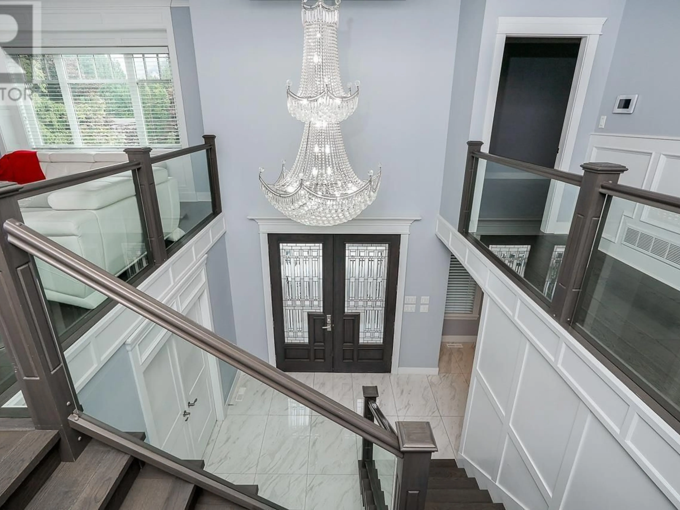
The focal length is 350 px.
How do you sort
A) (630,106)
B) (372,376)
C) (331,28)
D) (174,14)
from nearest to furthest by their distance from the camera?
(331,28)
(630,106)
(174,14)
(372,376)

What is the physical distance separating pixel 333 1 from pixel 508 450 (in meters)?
4.59

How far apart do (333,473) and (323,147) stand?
3343 millimetres

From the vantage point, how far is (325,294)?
16.2 feet

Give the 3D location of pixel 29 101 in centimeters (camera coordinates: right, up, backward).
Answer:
(-409, 203, -454)

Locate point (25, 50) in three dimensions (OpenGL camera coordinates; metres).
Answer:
(-3.98, 2.59, -4.35)

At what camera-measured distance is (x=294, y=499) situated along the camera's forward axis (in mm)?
3507

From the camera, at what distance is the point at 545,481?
239 cm

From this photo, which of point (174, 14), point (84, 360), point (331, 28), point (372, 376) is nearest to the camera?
point (84, 360)

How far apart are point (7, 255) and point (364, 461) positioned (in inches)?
135

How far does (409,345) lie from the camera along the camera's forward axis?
5187 millimetres

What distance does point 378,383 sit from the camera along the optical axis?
5.10 m

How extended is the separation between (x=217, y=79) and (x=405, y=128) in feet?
7.29

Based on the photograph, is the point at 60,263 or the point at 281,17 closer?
the point at 60,263

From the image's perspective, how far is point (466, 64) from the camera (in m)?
3.60

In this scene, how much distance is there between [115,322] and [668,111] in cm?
473

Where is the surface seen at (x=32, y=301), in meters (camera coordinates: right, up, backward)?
(-1.01, -0.15, -1.13)

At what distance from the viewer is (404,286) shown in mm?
4856

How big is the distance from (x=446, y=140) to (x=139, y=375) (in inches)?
154

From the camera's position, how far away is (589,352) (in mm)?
1905

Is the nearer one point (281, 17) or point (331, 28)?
point (331, 28)

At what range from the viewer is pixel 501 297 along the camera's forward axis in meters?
2.94

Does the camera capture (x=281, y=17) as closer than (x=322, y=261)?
Yes
